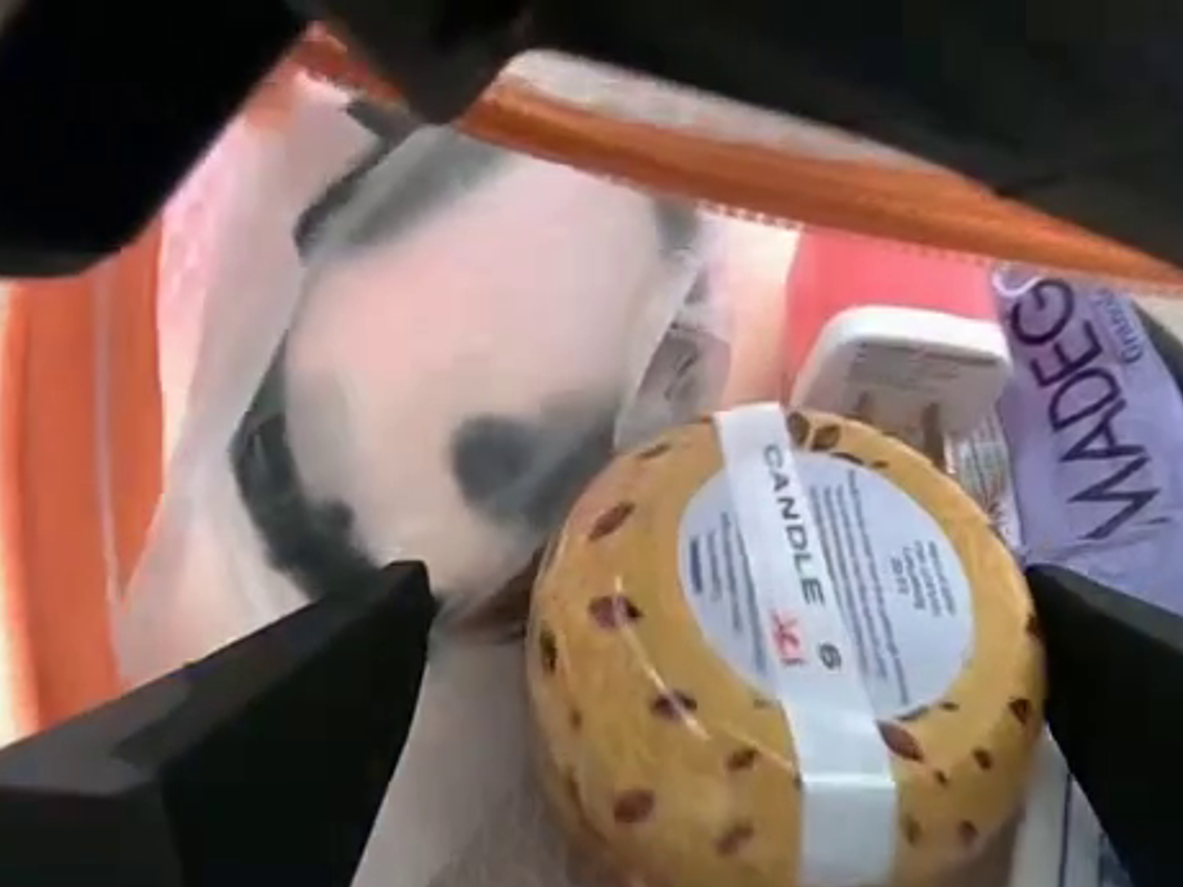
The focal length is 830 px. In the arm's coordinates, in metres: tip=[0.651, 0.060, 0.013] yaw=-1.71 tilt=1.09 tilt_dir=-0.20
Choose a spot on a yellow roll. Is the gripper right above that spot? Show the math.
Yellow roll: at (669, 754)
Spot straight below the gripper: (732, 605)
Offset right in the image ≈ -0.010 m
Offset up in the image ≈ -0.027 m
Image right, in the arm's axes = (cos(yaw), sin(yaw)) = (cos(-1.71), sin(-1.71)) = (-0.139, -0.990)
Image up, in the arm's axes = (-sin(yaw), cos(yaw)) = (0.990, -0.139)
Move = offset right × image right + offset up × image up = -0.010 × (-0.139, -0.990) + (-0.027) × (0.990, -0.139) = (-0.025, 0.014) m
Goal = tip + move = (0.651, 0.060) + (-0.025, 0.014) = (0.626, 0.074) m
Distance to move = √((-0.025)² + 0.014²) = 0.029 m
Lined up (within 0.02 m)? 0.029 ≥ 0.02, so no
